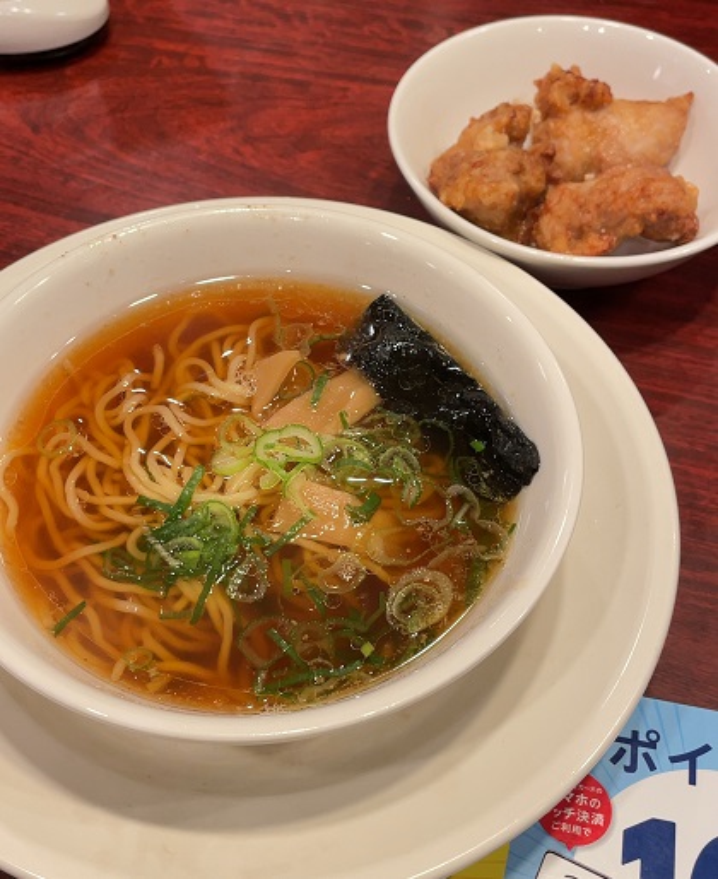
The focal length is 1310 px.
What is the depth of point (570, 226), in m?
0.44
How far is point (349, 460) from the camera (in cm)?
37.8
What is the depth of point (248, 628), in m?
0.36
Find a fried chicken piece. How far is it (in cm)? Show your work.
Location: (616, 211)
Edges: (534, 224), (696, 199)
Span in the image = sqrt((696 - 534)^2 + (224 - 199)^2) = 164 px
Real span ≈ 5.5 cm
Distance = focal length * real span / span in the image = 1310 * 5.5 / 164 = 43.9 cm
